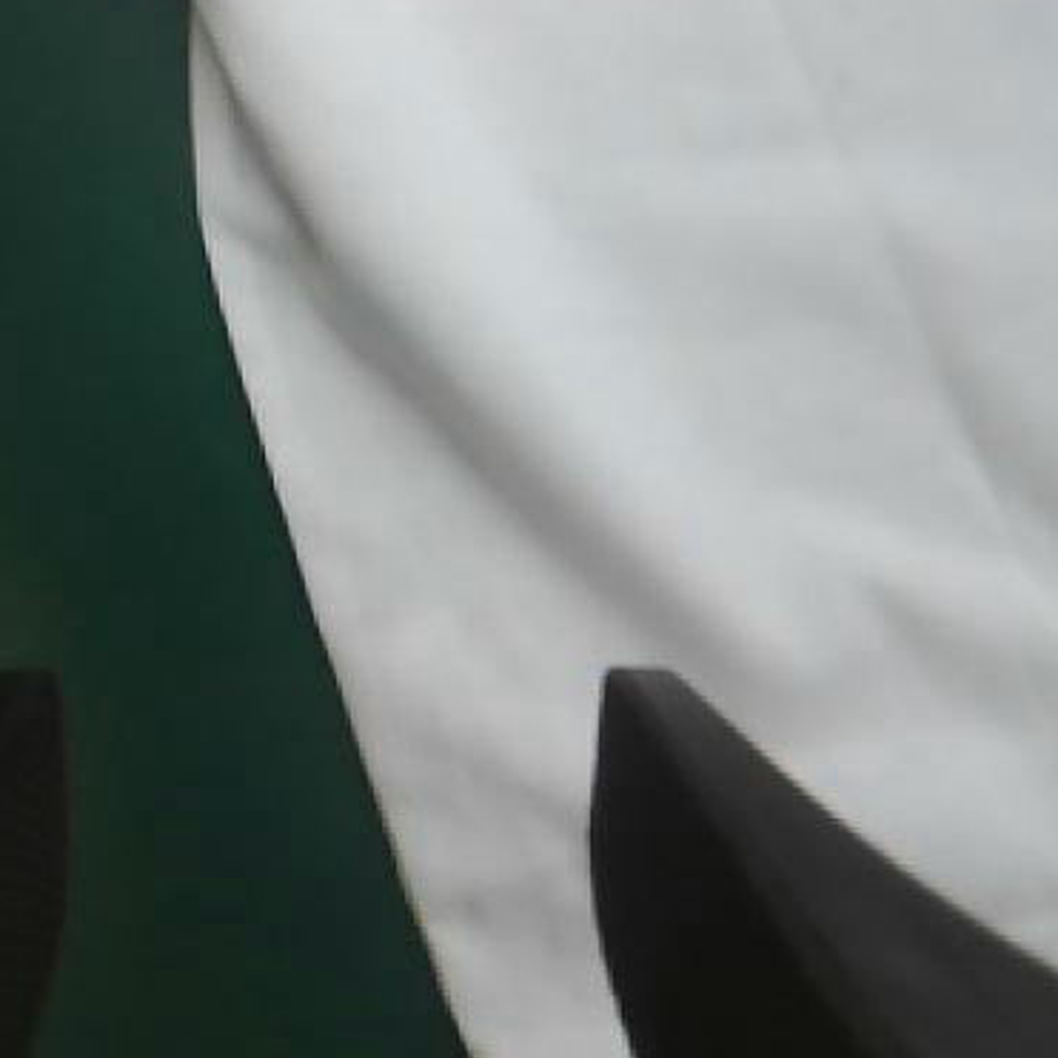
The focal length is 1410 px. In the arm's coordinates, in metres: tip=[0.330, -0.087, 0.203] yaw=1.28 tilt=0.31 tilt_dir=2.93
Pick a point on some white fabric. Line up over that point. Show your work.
White fabric: at (725, 175)
Going straight down, the gripper lands at: (352, 544)
Gap right in the picture ≈ 0.064 m
Gap up in the picture ≈ 0.060 m
Picture right, in the arm's axes = (cos(yaw), sin(yaw)) = (cos(1.28), sin(1.28)) = (0.287, 0.958)
Picture up, in the arm's axes = (-sin(yaw), cos(yaw)) = (-0.958, 0.287)
Move = gap right × picture right + gap up × picture up = 0.064 × (0.287, 0.958) + 0.060 × (-0.958, 0.287) = (-0.039, 0.079) m
Target = tip + move = (0.330, -0.087) + (-0.039, 0.079) = (0.291, -0.008) m
Length of the move = √((-0.039)² + 0.079²) = 0.088 m
Already lined up (within 0.02 m)? 0.088 ≥ 0.02, so no
